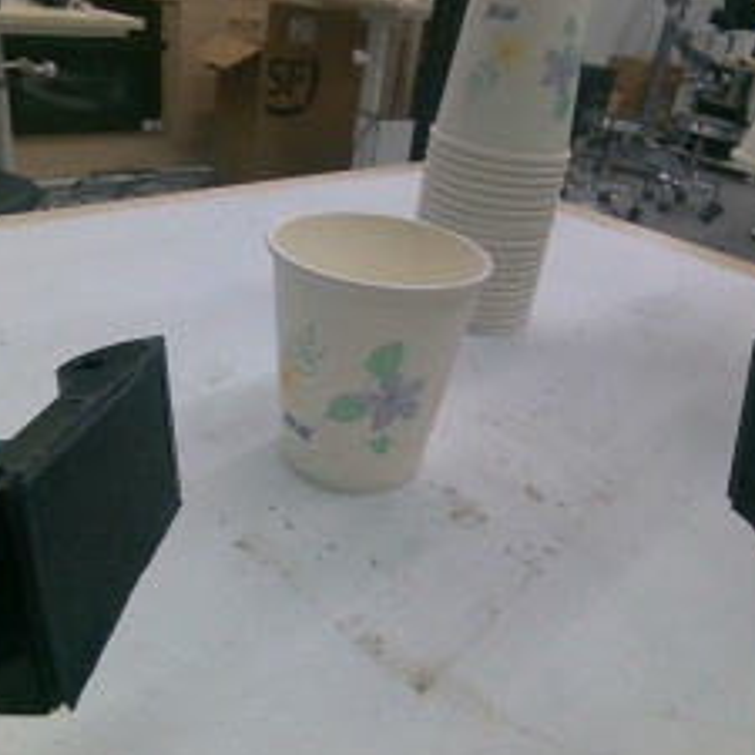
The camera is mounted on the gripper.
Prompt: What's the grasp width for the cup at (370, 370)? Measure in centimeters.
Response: 6 centimeters

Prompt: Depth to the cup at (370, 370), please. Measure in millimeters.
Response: 225 millimeters

